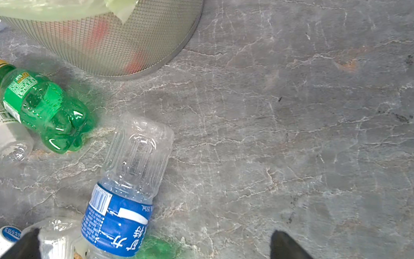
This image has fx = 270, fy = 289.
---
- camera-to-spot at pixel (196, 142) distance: 31.0 cm.
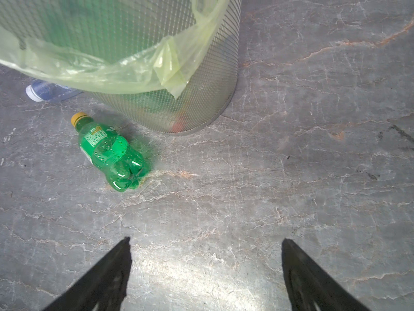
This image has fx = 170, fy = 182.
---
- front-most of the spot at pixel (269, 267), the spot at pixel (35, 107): The spot at pixel (269, 267).
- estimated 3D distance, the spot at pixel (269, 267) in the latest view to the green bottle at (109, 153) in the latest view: 27.6 cm.
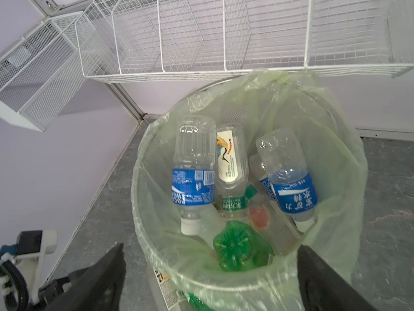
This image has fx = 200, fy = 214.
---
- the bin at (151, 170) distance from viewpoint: 29.6 cm.
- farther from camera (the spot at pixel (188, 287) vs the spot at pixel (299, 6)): The spot at pixel (299, 6).
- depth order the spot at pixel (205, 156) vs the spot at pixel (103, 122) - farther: The spot at pixel (103, 122).
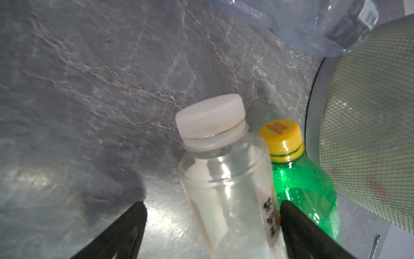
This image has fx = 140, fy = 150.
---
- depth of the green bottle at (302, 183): 10.8 cm.
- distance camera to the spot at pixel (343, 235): 29.9 cm.
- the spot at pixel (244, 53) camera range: 12.6 cm.
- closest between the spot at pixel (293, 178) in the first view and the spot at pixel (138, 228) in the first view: The spot at pixel (138, 228) in the first view.
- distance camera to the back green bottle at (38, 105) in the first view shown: 26.9 cm.
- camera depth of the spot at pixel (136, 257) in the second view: 28.3 cm.
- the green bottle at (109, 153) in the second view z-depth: 26.0 cm.
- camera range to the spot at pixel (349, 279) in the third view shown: 15.4 cm.
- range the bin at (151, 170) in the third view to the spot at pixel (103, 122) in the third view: 54.0 cm.
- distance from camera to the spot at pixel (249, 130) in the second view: 28.6 cm.
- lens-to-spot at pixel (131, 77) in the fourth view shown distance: 9.2 cm.
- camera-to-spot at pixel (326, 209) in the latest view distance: 11.0 cm.
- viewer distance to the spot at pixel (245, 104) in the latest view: 13.5 cm.
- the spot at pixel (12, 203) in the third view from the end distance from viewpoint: 34.8 cm.
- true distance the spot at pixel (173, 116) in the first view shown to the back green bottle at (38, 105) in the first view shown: 15.6 cm.
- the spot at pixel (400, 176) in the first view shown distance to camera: 29.5 cm.
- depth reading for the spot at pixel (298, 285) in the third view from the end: 8.1 cm.
